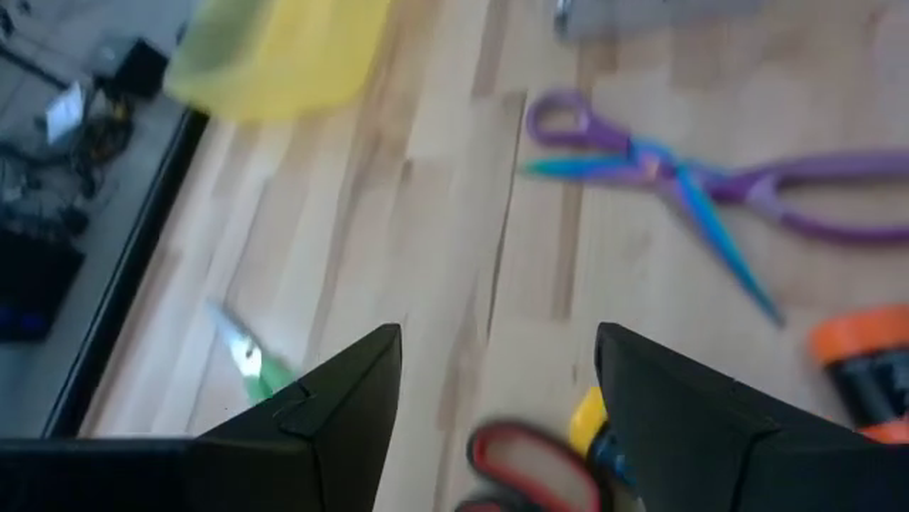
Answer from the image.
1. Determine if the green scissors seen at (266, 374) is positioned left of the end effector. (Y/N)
Y
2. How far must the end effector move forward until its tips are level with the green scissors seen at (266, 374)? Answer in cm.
About 16.2 centimeters
